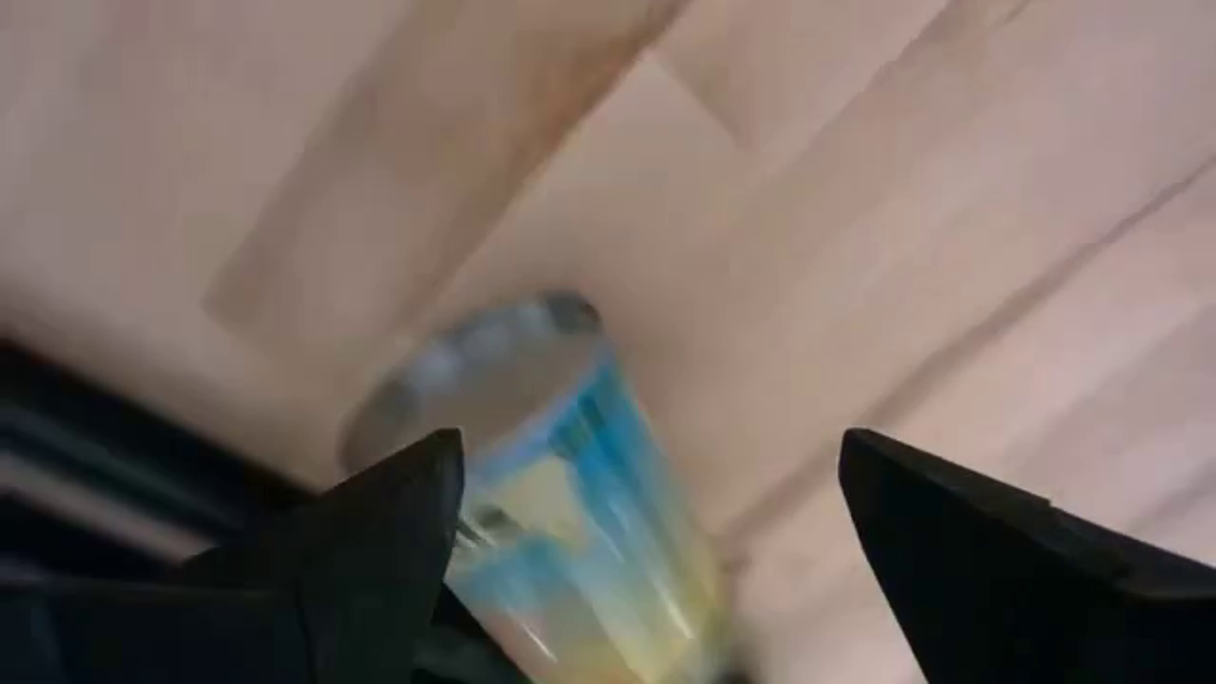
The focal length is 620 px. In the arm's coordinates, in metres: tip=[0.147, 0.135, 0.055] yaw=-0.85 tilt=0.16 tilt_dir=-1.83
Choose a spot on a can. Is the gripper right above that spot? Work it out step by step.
Can: pixel (542, 474)
Spot straight below the gripper: (616, 289)
Gap right in the image ≈ -0.022 m
Gap up in the image ≈ -0.019 m
Image right, in the arm's axes = (cos(yaw), sin(yaw)) = (cos(-0.85), sin(-0.85)) = (0.660, -0.751)
Image up, in the arm's axes = (-sin(yaw), cos(yaw)) = (0.751, 0.660)
Move = gap right * image right + gap up * image up = -0.022 * (0.660, -0.751) + (-0.019) * (0.751, 0.660) = (-0.029, 0.004) m
Goal = tip + move = (0.147, 0.135) + (-0.029, 0.004) = (0.118, 0.139) m
Distance to move = sqrt((-0.029)^2 + 0.004^2) = 0.029 m
Lined up (within 0.02 m)? 0.029 >= 0.02, so no
